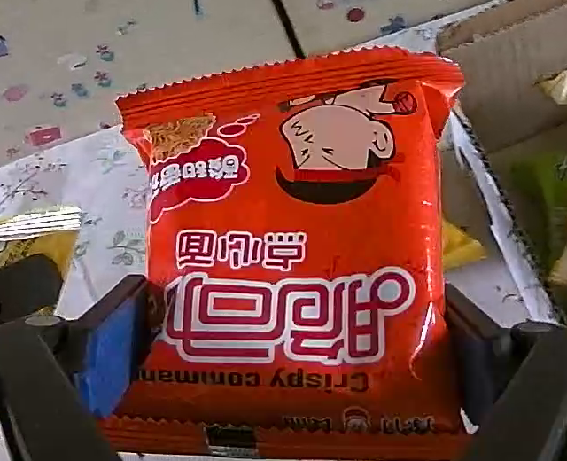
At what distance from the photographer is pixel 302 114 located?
13.8cm

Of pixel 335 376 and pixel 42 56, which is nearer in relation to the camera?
pixel 335 376

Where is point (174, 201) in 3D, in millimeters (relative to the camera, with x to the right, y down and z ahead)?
(-23, -6, 138)

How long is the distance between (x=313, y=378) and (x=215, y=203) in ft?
0.135

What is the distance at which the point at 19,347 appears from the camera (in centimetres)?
8.8

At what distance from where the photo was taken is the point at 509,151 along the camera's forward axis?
11.81 inches

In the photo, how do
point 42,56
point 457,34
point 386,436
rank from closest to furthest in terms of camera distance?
point 386,436
point 457,34
point 42,56

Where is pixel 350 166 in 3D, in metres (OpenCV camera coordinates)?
(0.013, -0.013, 0.131)

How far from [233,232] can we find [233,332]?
0.020m

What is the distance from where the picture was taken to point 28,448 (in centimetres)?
6.5

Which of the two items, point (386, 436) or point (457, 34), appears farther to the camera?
point (457, 34)

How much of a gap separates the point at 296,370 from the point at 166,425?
2.8 cm

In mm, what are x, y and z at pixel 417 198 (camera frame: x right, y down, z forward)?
(26, -6, 126)

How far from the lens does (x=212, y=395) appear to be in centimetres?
12.2

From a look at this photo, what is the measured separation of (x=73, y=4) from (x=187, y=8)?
0.070 m

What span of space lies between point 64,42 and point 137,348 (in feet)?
1.041

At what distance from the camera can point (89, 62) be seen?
403mm

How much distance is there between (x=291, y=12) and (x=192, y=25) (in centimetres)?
6.2

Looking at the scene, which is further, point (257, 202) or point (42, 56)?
point (42, 56)

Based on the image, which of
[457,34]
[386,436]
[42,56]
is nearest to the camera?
[386,436]

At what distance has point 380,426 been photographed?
0.377 ft

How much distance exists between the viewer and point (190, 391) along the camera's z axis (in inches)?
4.86

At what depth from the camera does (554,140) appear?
295 millimetres
